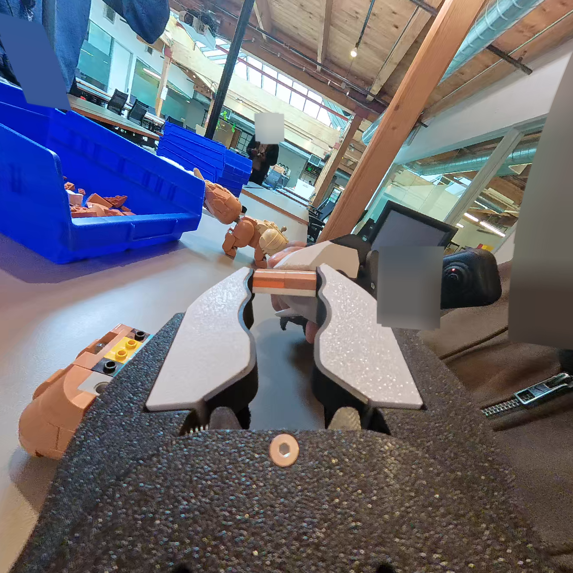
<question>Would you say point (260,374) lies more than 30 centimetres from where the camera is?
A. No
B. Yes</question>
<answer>A</answer>
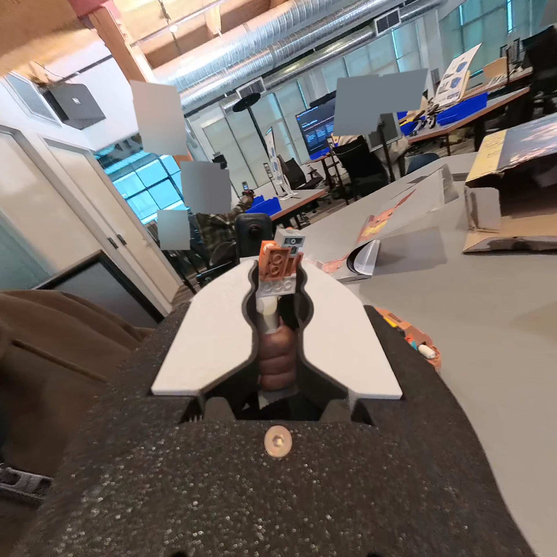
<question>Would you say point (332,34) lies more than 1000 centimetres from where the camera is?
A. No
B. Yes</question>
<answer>A</answer>
